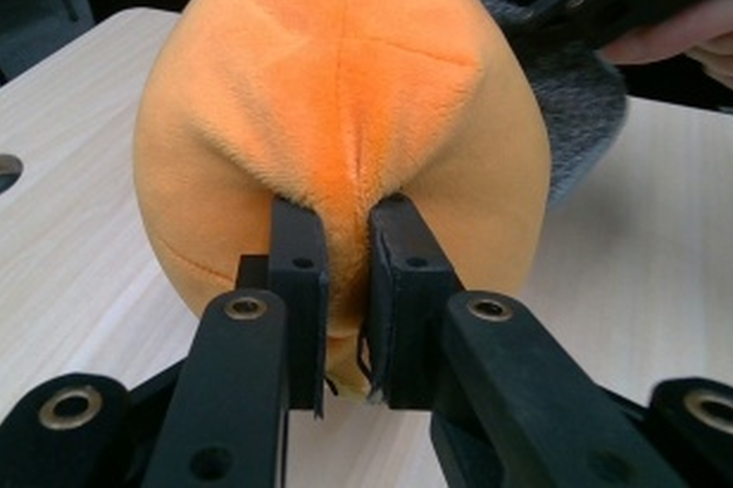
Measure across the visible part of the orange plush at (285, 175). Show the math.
Real size ~ 9.3 cm
Edges: (160, 259), (498, 33)
Size in the image = sqrt((498 - 160)**2 + (259 - 33)**2) = 407 px
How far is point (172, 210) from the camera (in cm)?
11.5
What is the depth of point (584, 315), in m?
0.244
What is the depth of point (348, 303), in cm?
9.8
